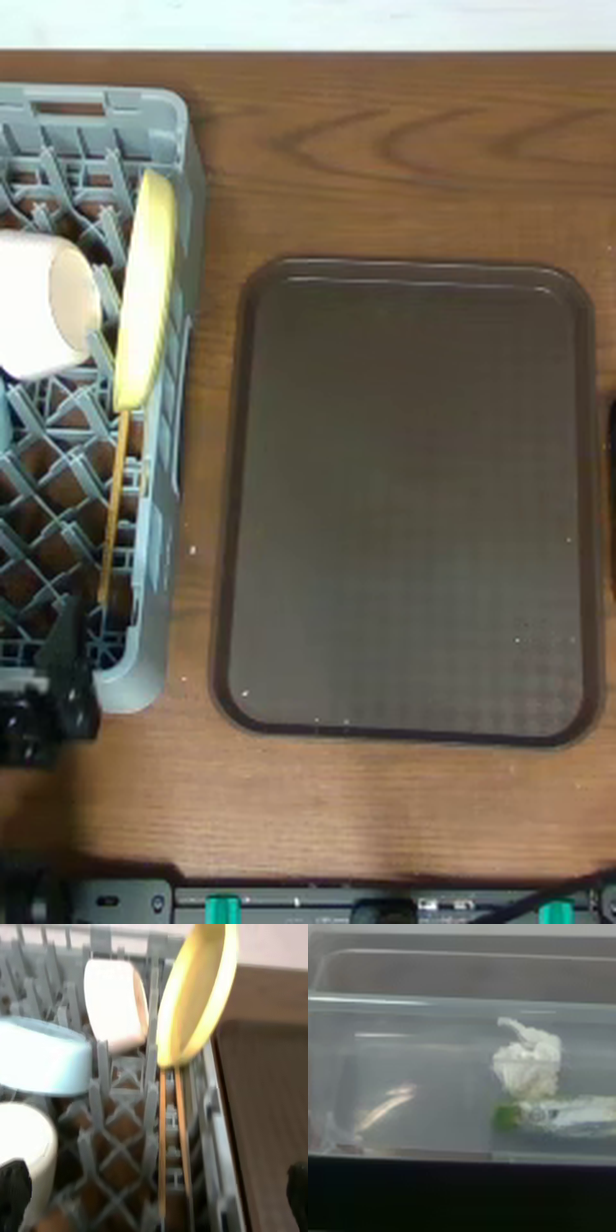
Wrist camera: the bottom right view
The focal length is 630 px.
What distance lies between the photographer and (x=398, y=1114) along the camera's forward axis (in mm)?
359

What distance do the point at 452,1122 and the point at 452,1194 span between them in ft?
0.209

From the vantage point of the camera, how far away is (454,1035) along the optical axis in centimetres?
31.7

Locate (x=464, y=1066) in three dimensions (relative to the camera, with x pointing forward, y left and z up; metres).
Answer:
(0.334, 0.000, 0.007)

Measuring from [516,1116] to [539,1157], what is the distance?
0.97 inches

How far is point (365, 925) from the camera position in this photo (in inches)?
14.83

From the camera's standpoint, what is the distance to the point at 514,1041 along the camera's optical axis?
322 mm

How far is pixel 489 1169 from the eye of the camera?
0.297 meters

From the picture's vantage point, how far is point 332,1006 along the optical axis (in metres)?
0.289

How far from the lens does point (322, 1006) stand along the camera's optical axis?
11.33 inches

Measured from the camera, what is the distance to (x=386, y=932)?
1.249 feet

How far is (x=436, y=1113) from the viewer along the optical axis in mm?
358

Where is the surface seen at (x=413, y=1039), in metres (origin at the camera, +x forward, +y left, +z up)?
(0.316, 0.025, 0.020)

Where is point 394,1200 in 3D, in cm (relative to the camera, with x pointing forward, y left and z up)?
(30.0, 3.3, -5.7)

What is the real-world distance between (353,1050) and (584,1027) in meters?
0.117
